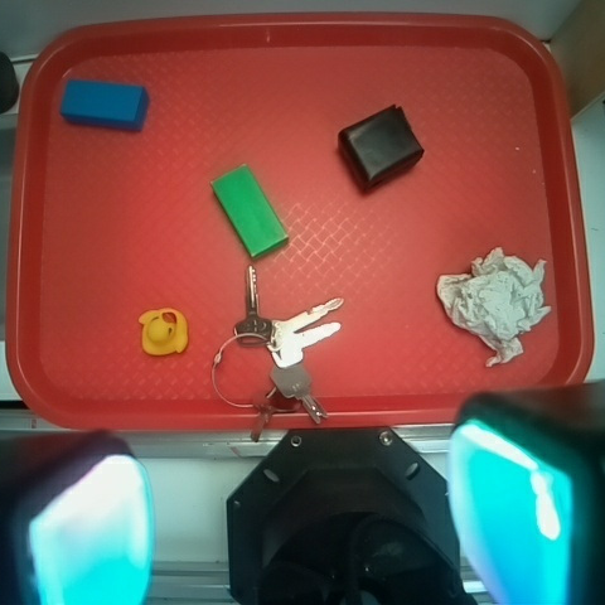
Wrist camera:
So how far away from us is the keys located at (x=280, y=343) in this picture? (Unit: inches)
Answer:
Approx. 11.4 in
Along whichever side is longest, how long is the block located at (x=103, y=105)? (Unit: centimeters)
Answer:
Approx. 6.6 cm
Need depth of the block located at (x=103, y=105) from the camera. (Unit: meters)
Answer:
Approx. 0.299 m
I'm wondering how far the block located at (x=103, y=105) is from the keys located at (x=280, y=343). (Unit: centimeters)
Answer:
Approx. 22.0 cm
